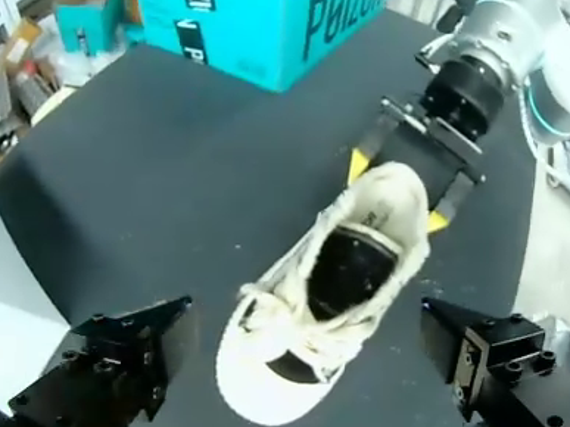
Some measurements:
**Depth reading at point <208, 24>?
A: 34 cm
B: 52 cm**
A

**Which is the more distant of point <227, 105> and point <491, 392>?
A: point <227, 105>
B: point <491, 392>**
A

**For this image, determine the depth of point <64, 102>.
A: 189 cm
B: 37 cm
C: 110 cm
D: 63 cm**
B

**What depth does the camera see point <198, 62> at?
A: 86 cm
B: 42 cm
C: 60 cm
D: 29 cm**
B

